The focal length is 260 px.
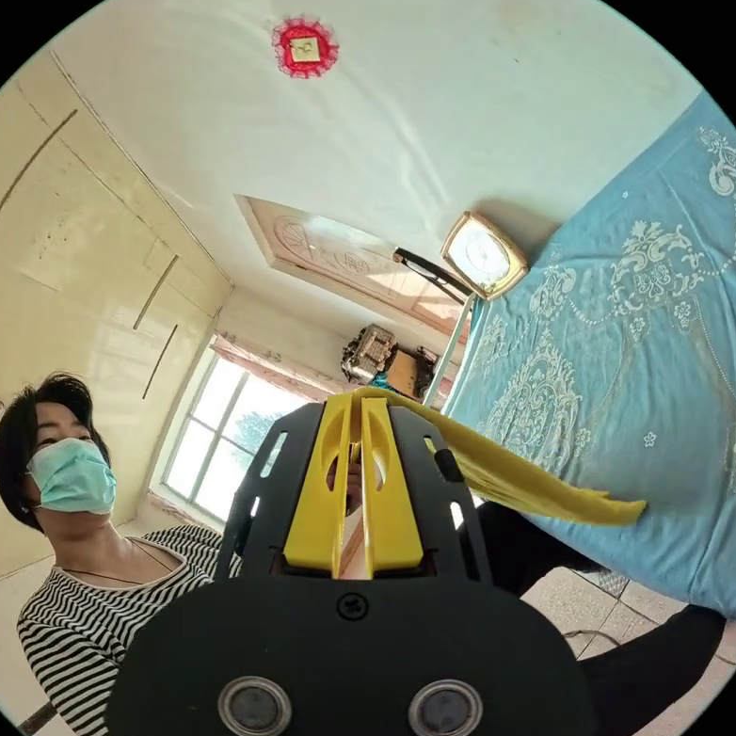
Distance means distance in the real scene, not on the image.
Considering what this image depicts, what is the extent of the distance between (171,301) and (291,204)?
2388mm

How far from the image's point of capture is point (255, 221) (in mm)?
2243

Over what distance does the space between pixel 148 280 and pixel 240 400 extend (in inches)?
92.92

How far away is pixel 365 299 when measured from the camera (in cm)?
286.0

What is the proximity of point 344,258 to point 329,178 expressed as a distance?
0.99m

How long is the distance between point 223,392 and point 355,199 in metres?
3.80

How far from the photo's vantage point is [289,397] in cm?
404.0

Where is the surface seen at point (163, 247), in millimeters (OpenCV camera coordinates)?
(-2366, -1520, 2395)

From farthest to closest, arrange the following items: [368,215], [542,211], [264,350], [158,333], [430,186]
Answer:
[264,350], [158,333], [368,215], [430,186], [542,211]

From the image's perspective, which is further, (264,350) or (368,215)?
(264,350)

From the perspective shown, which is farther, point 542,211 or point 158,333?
point 158,333

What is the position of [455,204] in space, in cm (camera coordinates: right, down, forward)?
(43.9, -83.0, 117.2)

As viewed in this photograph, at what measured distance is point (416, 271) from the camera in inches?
73.16

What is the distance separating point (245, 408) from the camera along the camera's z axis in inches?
158.24

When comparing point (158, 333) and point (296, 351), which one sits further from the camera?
point (296, 351)

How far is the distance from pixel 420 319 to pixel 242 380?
3.01 m

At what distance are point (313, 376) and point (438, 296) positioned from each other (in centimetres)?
230.1

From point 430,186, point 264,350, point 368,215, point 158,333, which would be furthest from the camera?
point 264,350

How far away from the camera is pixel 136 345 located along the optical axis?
2583 mm

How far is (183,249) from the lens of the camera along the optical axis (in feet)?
8.94

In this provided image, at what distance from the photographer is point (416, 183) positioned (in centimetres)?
115.6

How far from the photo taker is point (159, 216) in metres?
2.12

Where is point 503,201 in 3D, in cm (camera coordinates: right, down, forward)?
(61.6, -77.3, 100.4)
